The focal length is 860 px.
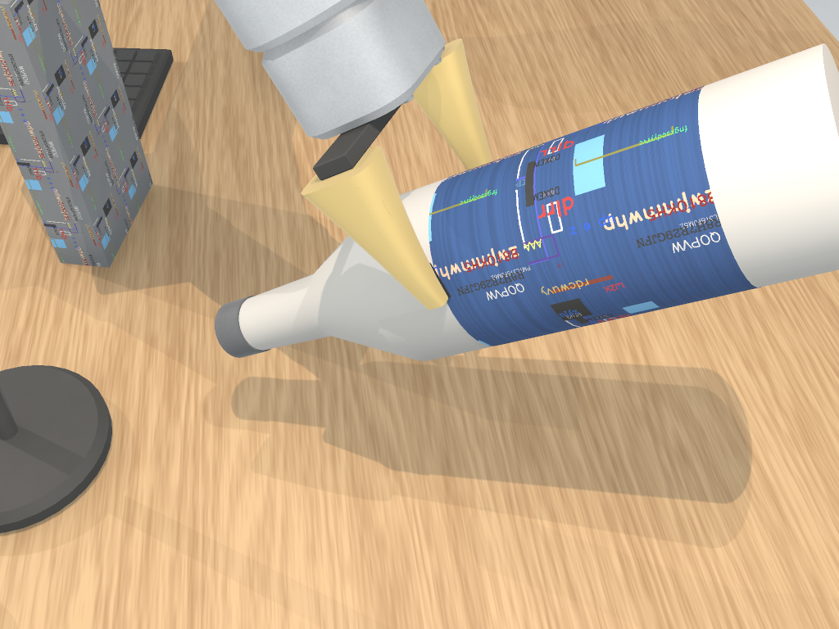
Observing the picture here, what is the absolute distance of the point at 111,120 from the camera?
592 mm

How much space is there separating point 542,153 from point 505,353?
252 mm

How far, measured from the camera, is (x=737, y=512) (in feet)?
1.601

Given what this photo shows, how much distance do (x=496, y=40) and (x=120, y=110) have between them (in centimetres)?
37.3

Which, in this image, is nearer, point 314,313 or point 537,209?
point 537,209

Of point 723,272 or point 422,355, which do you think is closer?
point 723,272

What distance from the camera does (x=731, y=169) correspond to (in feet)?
0.908

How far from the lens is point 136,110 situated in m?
0.713

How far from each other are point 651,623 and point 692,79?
20.14 inches

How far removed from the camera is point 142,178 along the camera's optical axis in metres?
0.652

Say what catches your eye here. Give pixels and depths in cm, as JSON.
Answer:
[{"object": "bottle", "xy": [594, 225], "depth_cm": 30.3}]

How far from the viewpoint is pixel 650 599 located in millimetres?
454

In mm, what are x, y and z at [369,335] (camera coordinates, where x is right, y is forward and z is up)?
(-22, 376, -9)

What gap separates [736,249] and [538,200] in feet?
0.236

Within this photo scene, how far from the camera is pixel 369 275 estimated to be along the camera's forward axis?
358mm

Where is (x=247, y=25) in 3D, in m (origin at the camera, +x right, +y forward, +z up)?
(-0.060, 0.299, 0.101)

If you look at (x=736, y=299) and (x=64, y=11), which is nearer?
(x=64, y=11)

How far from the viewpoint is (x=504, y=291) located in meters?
0.329
